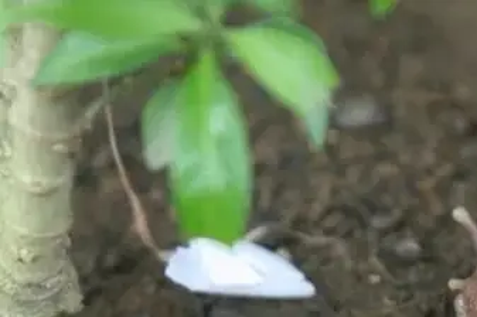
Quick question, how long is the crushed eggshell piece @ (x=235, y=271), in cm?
3.3

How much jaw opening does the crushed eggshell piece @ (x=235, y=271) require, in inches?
0.5

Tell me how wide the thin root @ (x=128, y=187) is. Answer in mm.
2

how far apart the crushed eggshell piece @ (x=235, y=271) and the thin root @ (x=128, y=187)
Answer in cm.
5.9

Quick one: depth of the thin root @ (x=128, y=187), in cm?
45.8

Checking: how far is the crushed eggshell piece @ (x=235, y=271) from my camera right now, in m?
0.513

